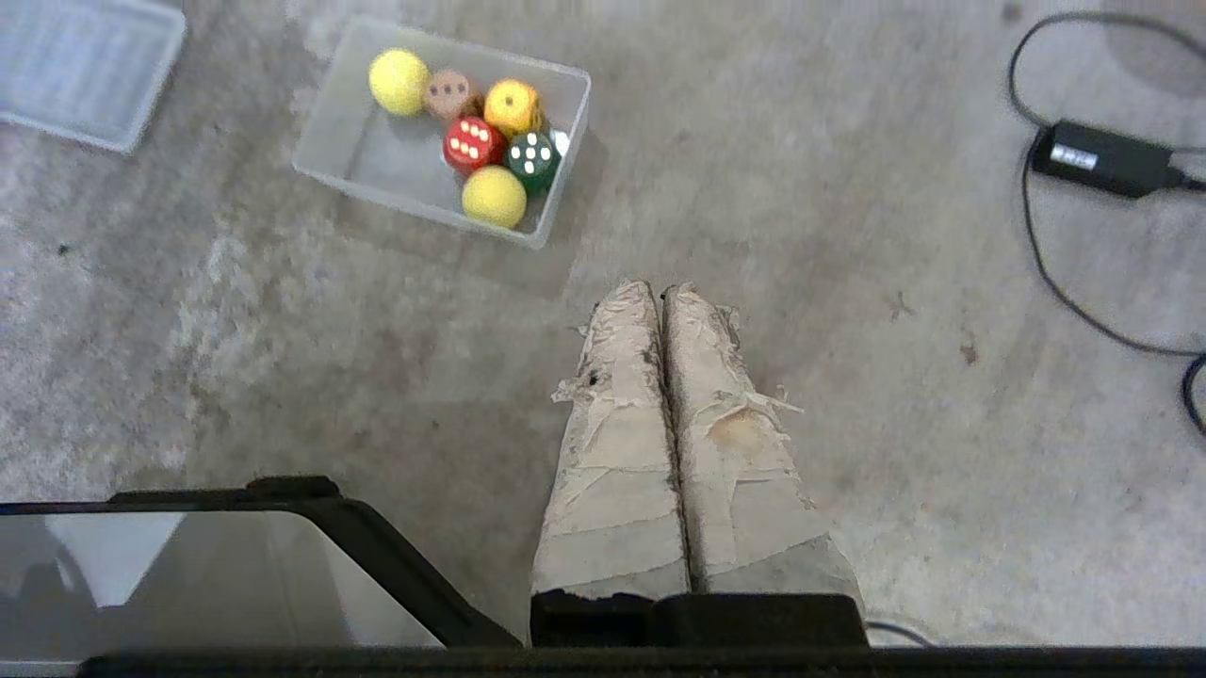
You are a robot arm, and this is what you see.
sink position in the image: not in this picture
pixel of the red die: (469, 142)
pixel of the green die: (532, 161)
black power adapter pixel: (1100, 159)
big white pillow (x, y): big white pillow not found
